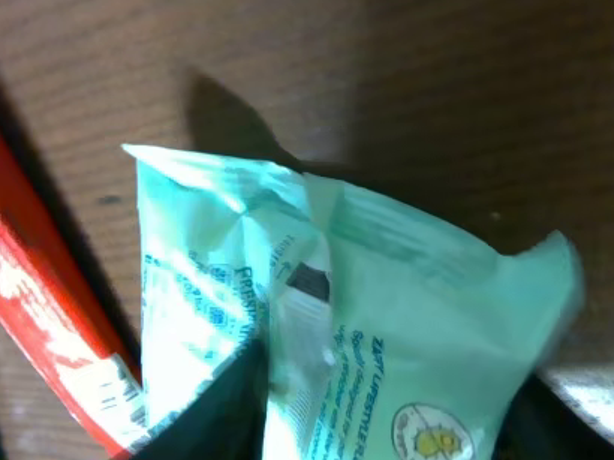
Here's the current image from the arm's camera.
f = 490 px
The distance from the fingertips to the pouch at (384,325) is 2.1 cm.
